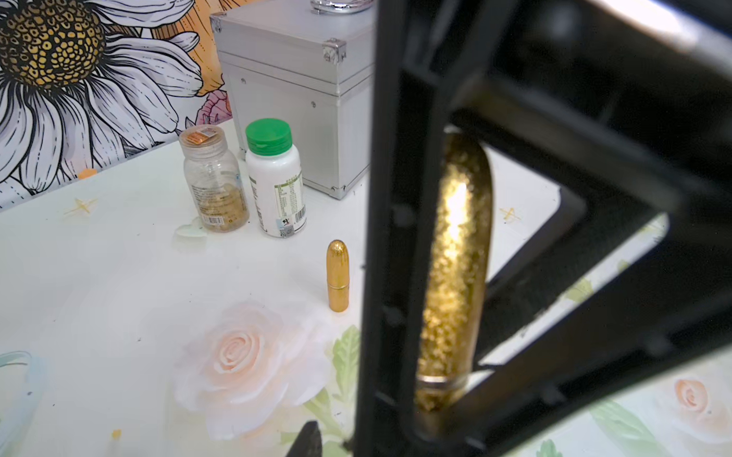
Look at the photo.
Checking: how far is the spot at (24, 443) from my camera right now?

approximately 0.244 meters

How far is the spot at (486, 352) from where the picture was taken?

approximately 0.082 meters

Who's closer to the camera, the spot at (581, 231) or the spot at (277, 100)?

the spot at (581, 231)

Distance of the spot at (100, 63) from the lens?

approximately 0.447 meters

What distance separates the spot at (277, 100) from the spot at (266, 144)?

approximately 0.096 meters

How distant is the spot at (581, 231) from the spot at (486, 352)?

approximately 0.033 meters

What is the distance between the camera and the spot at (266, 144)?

approximately 0.320 meters

